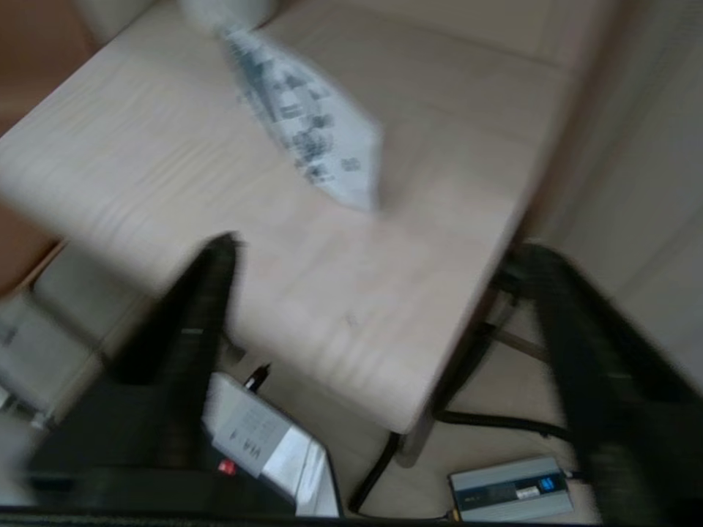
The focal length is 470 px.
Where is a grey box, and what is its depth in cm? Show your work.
Location: (512, 486)
Opposite edges: (454, 504), (567, 482)
Span in the image = √((567 − 454)² + (504 − 482)²) = 115 px
Real span ≈ 23.8 cm
Distance = focal length × real span ÷ span in the image = 470 × 23.8 ÷ 115 = 97.3 cm
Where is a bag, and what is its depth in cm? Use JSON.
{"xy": [311, 132], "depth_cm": 36.3}
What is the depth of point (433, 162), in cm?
39.6
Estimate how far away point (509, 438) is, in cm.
106.5
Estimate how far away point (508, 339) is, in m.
1.108
